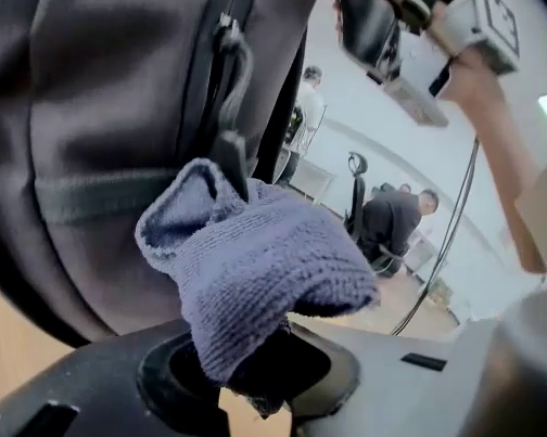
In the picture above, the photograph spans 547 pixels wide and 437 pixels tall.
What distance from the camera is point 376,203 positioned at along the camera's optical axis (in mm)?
1152

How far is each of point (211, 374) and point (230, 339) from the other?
0.02 metres

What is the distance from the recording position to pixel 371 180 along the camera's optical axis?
2.82 metres

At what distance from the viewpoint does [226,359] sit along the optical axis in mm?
49

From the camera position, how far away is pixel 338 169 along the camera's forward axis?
296.0cm

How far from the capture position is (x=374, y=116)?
7.857ft

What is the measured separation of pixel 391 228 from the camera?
105.2cm

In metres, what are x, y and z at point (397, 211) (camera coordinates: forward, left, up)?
(1.036, -0.860, 0.056)

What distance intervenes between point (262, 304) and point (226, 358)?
0.03 m

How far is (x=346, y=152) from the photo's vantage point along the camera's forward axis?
9.269 ft

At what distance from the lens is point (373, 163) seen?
2701 mm

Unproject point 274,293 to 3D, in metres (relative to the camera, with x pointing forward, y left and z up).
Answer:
(0.056, -0.001, -0.027)

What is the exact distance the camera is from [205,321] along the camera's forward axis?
0.180ft

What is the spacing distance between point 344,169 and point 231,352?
3.29 m

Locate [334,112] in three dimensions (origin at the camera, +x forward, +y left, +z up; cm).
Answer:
(262.7, -111.6, 185.7)
